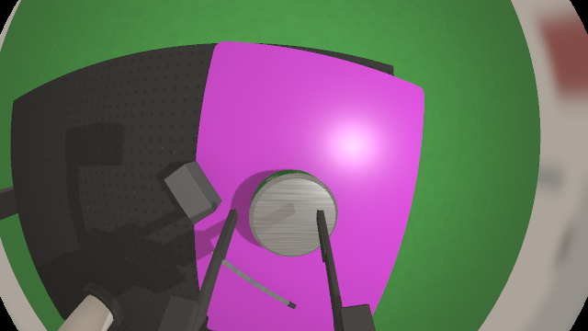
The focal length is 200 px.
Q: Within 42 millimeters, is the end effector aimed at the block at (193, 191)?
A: no
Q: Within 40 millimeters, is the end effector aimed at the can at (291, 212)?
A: yes
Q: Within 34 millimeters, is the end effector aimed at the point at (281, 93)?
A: no
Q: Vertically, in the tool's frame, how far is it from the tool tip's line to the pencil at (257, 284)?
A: 122 millimeters down
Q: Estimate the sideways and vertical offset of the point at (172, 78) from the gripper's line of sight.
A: 120 millimeters to the left, 109 millimeters up
